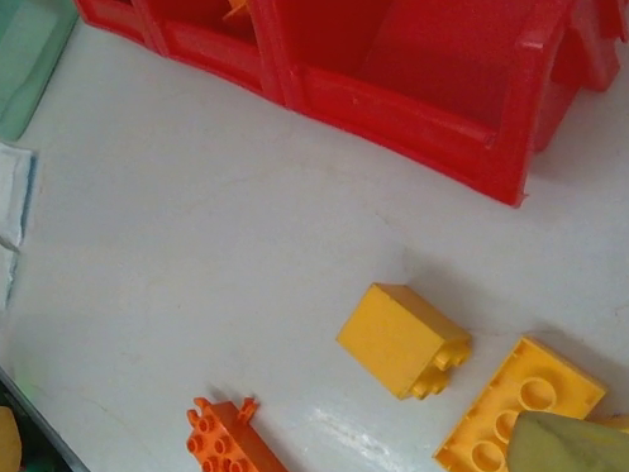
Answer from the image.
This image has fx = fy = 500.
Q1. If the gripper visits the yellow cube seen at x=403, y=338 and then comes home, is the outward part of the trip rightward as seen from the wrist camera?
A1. yes

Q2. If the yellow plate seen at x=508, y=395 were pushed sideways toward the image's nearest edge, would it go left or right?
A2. right

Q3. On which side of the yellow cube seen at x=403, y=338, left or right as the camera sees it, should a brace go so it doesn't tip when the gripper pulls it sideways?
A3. left

